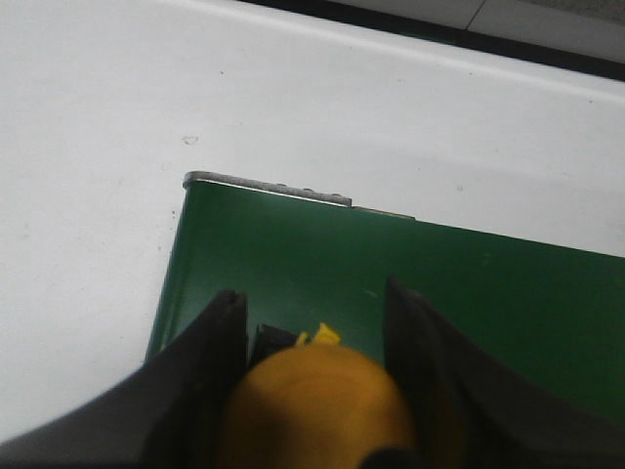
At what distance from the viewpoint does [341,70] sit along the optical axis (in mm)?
343

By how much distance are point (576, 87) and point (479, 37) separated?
0.279ft

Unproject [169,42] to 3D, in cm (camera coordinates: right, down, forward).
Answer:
(-9.8, -11.6, 32.9)

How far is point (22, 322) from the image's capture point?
25.6 centimetres

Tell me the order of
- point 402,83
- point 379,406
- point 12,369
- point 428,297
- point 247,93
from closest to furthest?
point 379,406
point 428,297
point 12,369
point 247,93
point 402,83

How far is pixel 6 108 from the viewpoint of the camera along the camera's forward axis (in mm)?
294

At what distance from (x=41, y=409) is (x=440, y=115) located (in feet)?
0.99

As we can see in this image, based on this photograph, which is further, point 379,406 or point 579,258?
point 579,258

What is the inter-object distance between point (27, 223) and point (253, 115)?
0.485 ft

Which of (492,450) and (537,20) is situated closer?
(492,450)

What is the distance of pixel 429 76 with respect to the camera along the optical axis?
13.92 inches

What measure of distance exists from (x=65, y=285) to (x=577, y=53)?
1.289ft

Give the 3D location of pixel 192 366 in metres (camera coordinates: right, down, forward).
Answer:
(-0.021, 0.026, 0.083)

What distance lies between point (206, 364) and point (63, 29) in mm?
311

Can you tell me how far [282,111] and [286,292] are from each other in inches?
5.96

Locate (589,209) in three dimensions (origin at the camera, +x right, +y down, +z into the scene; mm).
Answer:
(191, -2, 334)

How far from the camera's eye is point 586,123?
361 mm

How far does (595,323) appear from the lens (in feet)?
0.76

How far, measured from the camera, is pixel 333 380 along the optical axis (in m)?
0.10

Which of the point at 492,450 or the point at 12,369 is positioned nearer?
the point at 492,450

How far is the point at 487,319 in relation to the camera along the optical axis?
0.735ft

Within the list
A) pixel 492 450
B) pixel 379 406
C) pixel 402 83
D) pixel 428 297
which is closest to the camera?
pixel 492 450

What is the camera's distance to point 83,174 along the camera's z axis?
0.29m
